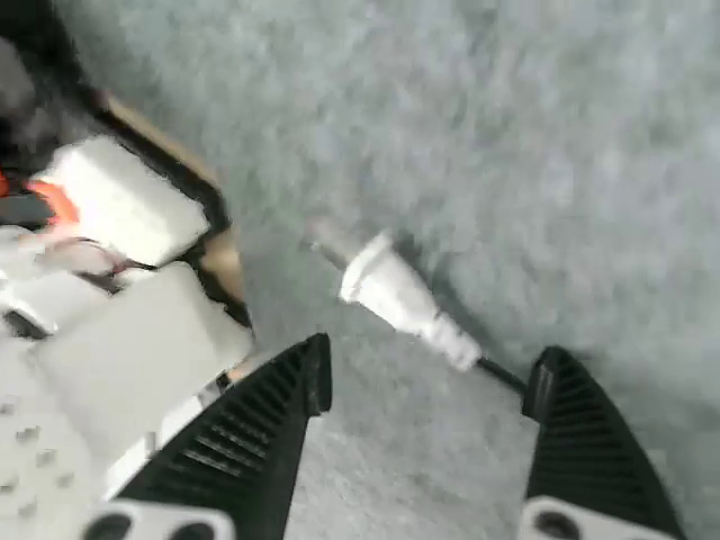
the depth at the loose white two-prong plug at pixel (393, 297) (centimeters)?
12.9 cm.
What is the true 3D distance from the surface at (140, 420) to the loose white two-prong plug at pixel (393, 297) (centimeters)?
9.9 cm.
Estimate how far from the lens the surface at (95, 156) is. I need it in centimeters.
18.4 cm.
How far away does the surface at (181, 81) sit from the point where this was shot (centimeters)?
15.5 cm.
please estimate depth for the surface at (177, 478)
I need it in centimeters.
8.4 cm.
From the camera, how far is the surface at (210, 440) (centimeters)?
9.3 cm.
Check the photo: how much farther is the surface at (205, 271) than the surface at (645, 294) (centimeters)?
10.1 cm.
